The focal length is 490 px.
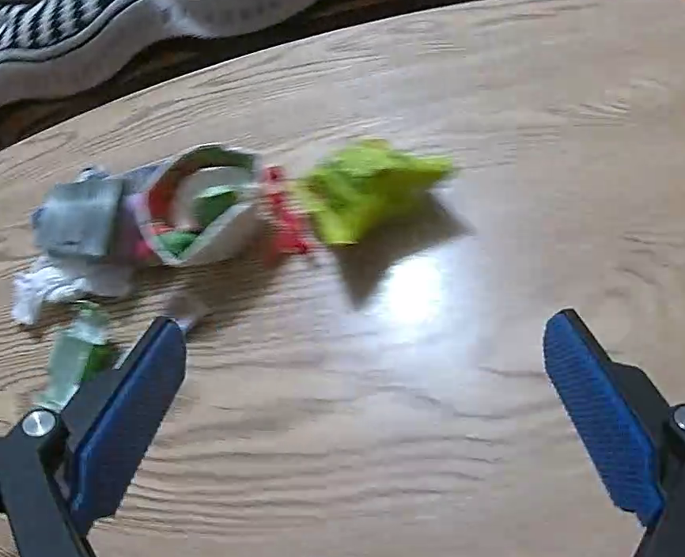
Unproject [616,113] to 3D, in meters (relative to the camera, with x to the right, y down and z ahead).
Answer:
(0.207, -0.117, 0.308)

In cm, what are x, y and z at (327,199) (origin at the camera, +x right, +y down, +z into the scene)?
(-0.9, -4.7, 28.6)

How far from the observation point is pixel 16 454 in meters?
0.068

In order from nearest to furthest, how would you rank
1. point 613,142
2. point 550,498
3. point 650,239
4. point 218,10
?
point 550,498 < point 650,239 < point 613,142 < point 218,10

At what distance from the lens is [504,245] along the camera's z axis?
0.901 ft

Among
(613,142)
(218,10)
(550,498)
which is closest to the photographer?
(550,498)

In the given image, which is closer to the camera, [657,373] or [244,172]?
[657,373]

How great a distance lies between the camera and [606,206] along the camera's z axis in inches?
10.59

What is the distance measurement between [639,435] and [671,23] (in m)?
0.482

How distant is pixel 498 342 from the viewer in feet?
0.802

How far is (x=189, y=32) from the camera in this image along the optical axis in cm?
80.3

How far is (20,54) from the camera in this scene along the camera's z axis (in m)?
0.795

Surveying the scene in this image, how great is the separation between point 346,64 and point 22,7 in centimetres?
96.2

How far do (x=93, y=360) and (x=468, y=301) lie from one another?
9.04 inches

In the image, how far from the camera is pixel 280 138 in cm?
37.9

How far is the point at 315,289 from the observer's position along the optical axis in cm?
29.1

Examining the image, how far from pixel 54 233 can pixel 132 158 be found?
12.8 centimetres

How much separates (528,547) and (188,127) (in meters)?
0.422

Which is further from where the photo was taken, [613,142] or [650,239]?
[613,142]

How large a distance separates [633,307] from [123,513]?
0.304 meters

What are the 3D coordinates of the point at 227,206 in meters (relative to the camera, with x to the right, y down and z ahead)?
(-0.071, -0.043, 0.291)

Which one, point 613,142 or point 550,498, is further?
point 613,142

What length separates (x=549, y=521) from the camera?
0.188 meters
